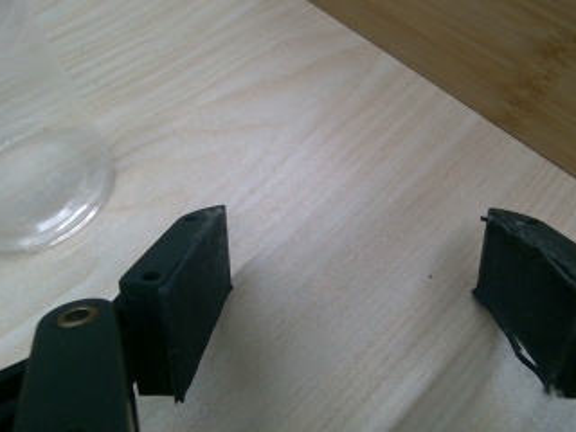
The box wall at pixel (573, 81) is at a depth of 10 cm.
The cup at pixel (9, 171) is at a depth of 13 cm.
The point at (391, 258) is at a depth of 11 cm.
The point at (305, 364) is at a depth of 10 cm.
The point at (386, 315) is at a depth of 10 cm.
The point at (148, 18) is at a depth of 17 cm.
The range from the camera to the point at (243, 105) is 14 cm.
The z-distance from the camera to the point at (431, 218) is 11 cm.
